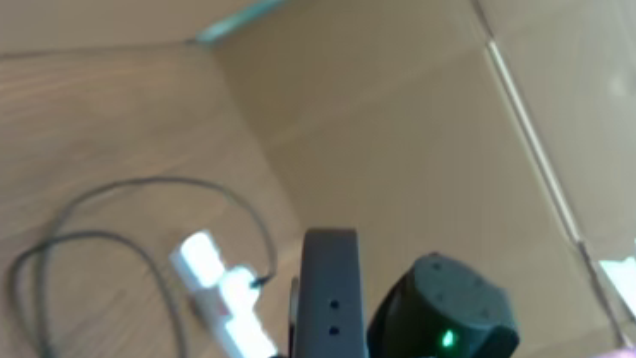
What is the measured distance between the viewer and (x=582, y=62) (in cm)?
86.4

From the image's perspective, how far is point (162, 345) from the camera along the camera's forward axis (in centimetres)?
58.2

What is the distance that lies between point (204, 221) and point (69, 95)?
0.237 m

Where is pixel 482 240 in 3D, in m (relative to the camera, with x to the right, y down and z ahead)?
(0.290, 0.109, 0.971)

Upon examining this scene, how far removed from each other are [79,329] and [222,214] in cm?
32.5

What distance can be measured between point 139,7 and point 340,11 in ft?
1.279

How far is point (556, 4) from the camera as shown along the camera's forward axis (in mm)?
853

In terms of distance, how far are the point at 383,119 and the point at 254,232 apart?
29.4 cm

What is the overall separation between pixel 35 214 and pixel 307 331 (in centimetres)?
49.1

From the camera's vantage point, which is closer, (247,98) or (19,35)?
(19,35)

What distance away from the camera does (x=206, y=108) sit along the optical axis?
2.942 ft

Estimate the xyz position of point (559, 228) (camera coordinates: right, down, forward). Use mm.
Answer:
(412, 85, 935)

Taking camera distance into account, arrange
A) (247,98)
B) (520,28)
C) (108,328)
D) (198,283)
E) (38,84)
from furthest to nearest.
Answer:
1. (247,98)
2. (520,28)
3. (198,283)
4. (38,84)
5. (108,328)

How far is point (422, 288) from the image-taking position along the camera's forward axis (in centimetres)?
29.5

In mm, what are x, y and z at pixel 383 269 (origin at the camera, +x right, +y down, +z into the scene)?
(121, 169, 1029)

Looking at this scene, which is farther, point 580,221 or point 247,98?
point 247,98

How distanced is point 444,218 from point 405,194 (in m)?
0.081

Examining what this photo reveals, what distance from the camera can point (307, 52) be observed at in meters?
0.962

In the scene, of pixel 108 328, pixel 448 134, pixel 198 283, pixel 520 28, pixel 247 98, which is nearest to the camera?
pixel 108 328

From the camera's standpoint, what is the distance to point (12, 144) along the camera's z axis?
518 mm

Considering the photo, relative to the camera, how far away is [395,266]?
40.23 inches

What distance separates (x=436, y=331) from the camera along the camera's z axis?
28.8cm

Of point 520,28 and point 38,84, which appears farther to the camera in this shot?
point 520,28
